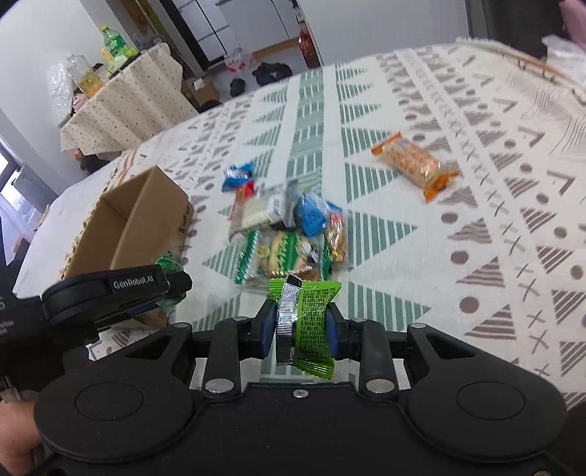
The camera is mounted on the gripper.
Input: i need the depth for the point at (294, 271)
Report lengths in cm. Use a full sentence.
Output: The depth of the point at (294, 271) is 21.9 centimeters.
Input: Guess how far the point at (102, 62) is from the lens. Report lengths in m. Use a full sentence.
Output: Seen from the camera, the point at (102, 62) lies at a depth of 1.070 meters.
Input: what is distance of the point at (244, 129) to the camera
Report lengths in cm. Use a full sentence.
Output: The depth of the point at (244, 129) is 49.1 centimeters.
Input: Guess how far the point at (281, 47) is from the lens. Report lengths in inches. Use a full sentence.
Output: The depth of the point at (281, 47) is 83.4 inches.
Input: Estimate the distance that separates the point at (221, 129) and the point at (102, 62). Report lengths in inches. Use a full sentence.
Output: The 3D distance between the point at (221, 129) and the point at (102, 62) comes to 57.6 inches.
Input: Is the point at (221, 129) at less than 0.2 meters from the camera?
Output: no
